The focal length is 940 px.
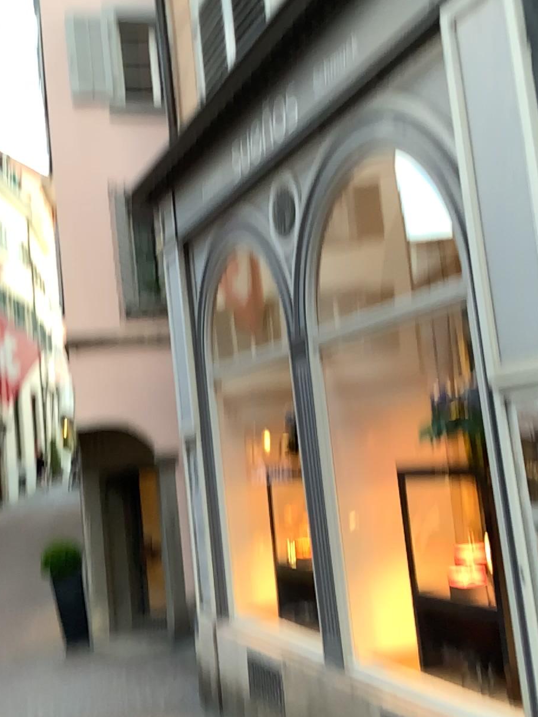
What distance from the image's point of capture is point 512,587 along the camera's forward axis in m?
3.93

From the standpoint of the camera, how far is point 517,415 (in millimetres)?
3880

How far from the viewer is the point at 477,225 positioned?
408cm

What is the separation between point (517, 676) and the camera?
13.4ft

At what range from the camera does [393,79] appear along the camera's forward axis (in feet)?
15.1

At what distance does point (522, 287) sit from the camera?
3.81 meters

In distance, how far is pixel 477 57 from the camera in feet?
13.0
